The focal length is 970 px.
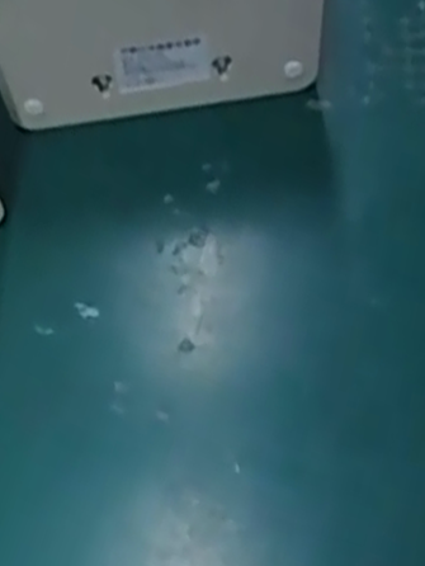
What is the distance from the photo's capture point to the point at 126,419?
380 millimetres

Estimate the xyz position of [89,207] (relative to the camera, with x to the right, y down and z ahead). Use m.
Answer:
(-0.052, -0.032, 0.425)

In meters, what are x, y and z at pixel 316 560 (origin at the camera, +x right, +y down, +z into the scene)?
(0.038, 0.102, 0.351)

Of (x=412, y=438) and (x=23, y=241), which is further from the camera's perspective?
(x=23, y=241)

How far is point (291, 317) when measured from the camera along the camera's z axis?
0.394m

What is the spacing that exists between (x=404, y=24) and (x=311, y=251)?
0.134m

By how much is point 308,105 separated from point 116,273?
120 mm

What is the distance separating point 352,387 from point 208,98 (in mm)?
150

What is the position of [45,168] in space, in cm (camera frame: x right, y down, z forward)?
(-7.2, -4.9, 43.3)

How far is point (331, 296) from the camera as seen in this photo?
0.400 meters

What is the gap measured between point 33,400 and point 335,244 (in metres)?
0.140

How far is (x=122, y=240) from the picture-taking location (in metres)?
0.416

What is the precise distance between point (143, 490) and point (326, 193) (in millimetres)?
153

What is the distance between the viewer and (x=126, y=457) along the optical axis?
0.372 meters

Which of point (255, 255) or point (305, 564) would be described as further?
point (255, 255)

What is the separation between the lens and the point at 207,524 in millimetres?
357

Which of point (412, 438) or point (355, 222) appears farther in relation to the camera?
point (355, 222)

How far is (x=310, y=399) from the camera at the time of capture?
37.7 centimetres

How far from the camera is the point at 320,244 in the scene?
411 millimetres

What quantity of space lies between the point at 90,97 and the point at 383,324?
0.531 feet

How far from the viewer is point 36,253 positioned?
415mm
